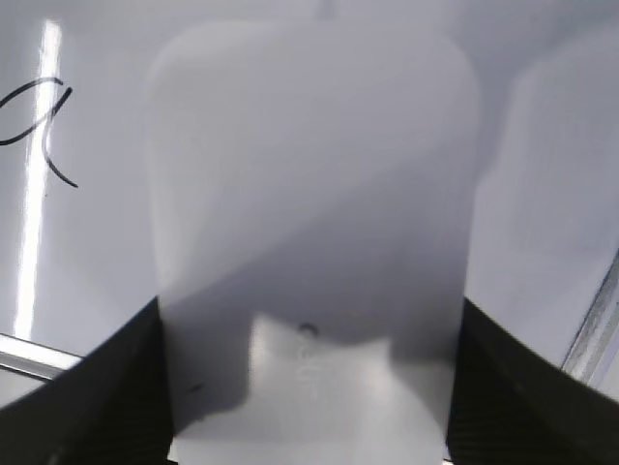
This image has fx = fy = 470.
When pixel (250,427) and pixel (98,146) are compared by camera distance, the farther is pixel (98,146).
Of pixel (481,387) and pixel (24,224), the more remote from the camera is pixel (24,224).
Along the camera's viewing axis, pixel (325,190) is 0.09 meters out.
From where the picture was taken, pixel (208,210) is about 0.09 meters away.
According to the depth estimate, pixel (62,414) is 0.07 meters from the camera.
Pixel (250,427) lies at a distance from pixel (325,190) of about 0.05 meters.
